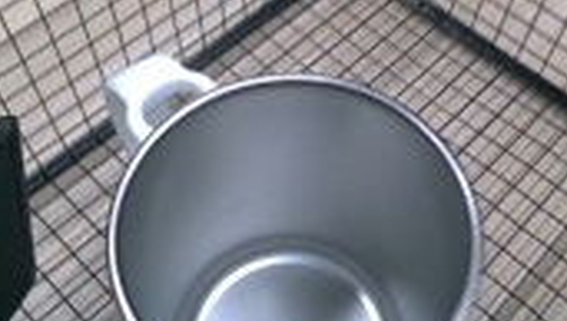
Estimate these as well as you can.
Locate the mug and estimate the distance from the camera (m).
column 296, row 266, 0.251 m
Give me the depth of the spot at column 346, row 120. Answer in m. Leave out the unit.
0.203
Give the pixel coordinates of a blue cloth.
No blue cloth in this image
Is the spot at column 329, row 1 out past 0.5 m from the camera? Yes or no?
No
